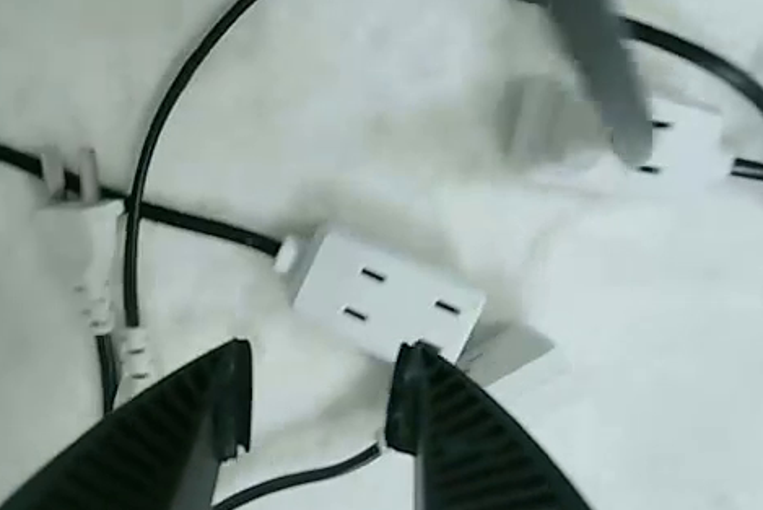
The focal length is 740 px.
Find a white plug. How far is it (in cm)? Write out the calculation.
Location: (379, 298)
Endpoints: (277, 262), (467, 337)
Size in pixels = √((467 - 277)² + (337 - 262)²) = 204 px
Real size ≈ 5.6 cm
Distance from the camera = focal length · real size / size in pixels = 740 · 5.6 / 204 = 20.3 cm
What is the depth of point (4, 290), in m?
0.218
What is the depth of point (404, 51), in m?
0.205
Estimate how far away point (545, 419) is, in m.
0.229
